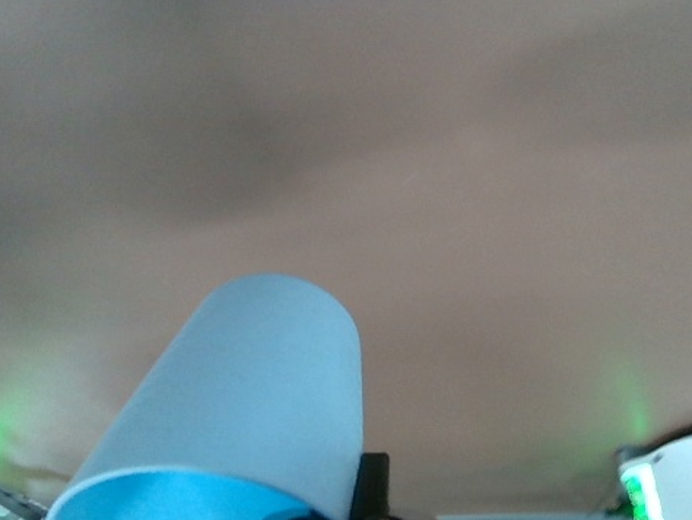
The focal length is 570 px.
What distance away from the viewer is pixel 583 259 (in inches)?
14.28

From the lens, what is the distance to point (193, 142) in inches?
13.46

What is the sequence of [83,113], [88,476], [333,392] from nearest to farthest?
[88,476]
[333,392]
[83,113]

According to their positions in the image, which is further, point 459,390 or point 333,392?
point 459,390

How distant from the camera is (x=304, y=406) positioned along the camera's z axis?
142mm

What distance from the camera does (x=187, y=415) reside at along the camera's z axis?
5.16 inches

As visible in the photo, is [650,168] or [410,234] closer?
[650,168]

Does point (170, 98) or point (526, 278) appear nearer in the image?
point (170, 98)

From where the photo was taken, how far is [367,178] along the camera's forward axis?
0.341 meters

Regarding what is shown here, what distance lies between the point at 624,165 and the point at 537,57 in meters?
0.085

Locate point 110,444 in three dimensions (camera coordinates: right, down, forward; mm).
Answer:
(-53, 42, 131)

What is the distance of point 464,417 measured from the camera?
54.7 cm

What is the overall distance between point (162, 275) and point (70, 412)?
32.2 cm

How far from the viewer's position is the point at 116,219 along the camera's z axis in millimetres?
400

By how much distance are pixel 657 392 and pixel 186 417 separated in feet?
1.516

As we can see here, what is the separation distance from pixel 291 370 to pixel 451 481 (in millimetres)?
598

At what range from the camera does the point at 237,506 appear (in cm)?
17.8

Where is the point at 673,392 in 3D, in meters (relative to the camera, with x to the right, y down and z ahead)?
(0.285, 0.115, 0.465)

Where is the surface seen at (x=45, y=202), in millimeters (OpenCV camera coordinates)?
(-201, -39, 397)

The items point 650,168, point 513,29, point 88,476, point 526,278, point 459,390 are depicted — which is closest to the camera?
point 88,476

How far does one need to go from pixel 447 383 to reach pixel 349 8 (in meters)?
0.341

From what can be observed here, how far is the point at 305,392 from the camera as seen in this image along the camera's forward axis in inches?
5.78

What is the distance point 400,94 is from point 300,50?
0.055 m
